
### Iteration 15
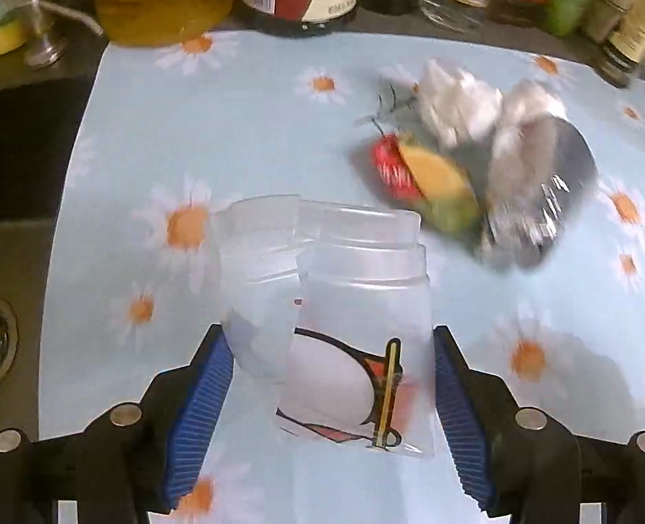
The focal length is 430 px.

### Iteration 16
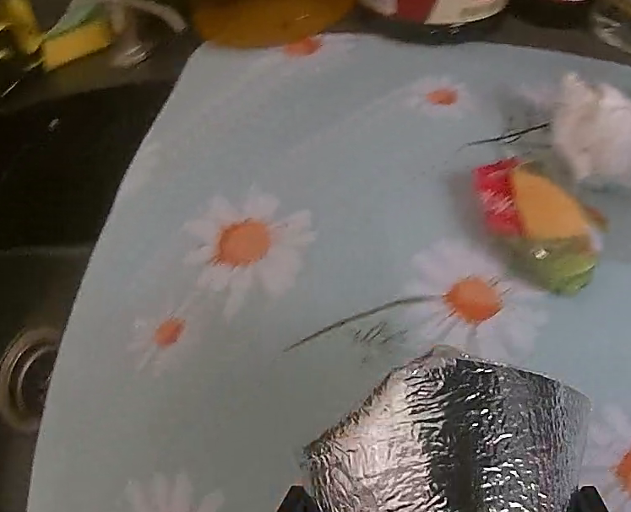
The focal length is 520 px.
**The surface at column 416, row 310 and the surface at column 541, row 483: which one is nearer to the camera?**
the surface at column 541, row 483

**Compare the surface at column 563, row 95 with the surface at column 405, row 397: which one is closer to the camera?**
the surface at column 405, row 397

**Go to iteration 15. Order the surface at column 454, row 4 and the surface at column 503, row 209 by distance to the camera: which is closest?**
the surface at column 503, row 209

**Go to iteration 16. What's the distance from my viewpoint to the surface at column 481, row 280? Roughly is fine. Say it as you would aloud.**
two hundred twelve millimetres

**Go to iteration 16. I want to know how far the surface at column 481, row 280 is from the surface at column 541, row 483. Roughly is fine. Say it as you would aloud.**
one hundred thirty-five millimetres

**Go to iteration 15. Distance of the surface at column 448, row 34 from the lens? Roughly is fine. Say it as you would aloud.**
three hundred twenty millimetres

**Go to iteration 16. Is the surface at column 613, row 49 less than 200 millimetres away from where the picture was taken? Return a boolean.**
false

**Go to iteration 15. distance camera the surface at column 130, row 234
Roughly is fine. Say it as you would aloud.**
two hundred thirteen millimetres

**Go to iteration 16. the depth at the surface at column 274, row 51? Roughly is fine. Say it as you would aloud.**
three hundred twenty-five millimetres

